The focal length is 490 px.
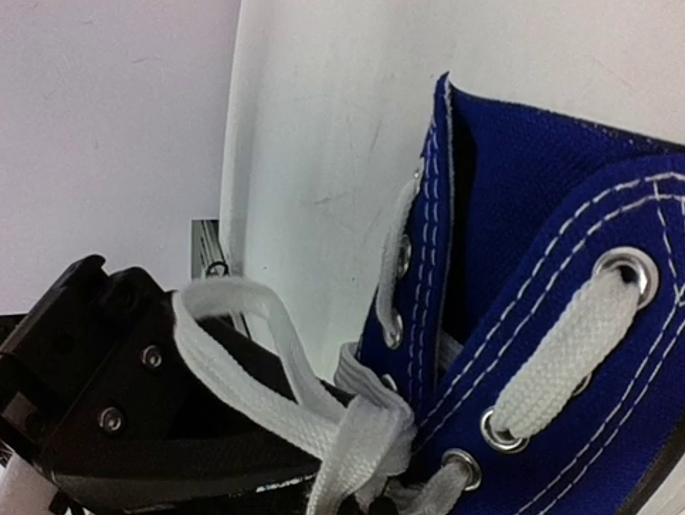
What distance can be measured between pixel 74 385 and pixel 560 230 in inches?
5.42

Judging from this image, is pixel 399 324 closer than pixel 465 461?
No

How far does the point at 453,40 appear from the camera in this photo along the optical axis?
157mm

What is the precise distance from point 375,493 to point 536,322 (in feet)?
0.162

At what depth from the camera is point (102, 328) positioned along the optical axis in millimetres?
139

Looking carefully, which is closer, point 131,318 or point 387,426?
point 387,426

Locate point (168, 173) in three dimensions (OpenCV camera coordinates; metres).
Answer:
(-0.223, -0.107, 0.591)

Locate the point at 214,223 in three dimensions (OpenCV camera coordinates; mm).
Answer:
(-174, -47, 651)

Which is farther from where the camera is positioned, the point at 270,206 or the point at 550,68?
the point at 270,206

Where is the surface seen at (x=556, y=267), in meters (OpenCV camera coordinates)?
(0.031, 0.001, 0.066)

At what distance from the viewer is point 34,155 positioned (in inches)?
20.14

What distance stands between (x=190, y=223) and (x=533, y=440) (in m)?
0.615

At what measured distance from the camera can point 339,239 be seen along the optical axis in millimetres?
260

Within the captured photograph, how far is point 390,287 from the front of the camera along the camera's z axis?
102 millimetres

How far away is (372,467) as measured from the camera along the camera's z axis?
89 millimetres

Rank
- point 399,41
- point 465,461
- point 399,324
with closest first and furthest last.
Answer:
1. point 465,461
2. point 399,324
3. point 399,41

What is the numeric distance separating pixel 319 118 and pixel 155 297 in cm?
17.2

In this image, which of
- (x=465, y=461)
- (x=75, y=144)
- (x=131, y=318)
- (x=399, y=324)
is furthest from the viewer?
(x=75, y=144)

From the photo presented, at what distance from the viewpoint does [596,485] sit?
7.1cm

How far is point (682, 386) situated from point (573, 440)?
20mm

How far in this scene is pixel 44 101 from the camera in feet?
1.600

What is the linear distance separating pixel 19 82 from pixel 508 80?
0.591 m

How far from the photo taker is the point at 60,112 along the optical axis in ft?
1.648
